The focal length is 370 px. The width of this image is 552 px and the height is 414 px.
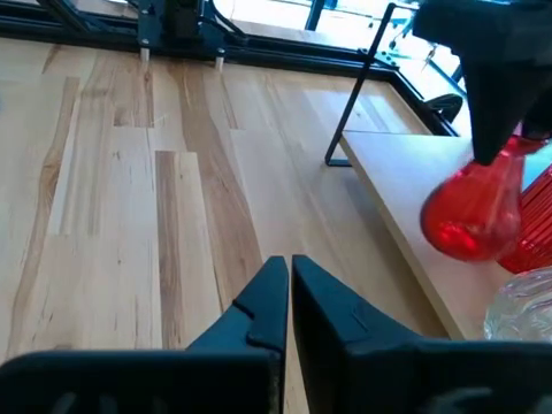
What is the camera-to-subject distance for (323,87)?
23.48 inches

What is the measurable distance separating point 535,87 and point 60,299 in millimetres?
322

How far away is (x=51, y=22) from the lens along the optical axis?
48.7 centimetres

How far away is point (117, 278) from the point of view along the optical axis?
0.279 m

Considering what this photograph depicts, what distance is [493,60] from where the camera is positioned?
0.172 metres

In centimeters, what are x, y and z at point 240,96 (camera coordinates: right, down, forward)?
(-4.9, -15.3, 51.4)

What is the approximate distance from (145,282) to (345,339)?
0.252m

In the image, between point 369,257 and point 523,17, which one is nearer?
point 523,17

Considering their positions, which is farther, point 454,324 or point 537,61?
point 454,324

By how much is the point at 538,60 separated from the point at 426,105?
0.430 metres

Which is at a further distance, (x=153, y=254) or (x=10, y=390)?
(x=153, y=254)

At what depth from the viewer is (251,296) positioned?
7.7 cm

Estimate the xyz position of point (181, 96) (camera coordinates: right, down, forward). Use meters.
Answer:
(-0.124, -0.144, 0.478)

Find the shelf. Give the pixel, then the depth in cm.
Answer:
(401,219), 34.6 cm

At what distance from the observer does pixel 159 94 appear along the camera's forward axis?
1.525 feet

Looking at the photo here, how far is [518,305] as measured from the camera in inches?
9.98

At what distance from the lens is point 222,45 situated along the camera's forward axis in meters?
0.550

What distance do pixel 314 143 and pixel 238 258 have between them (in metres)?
0.216
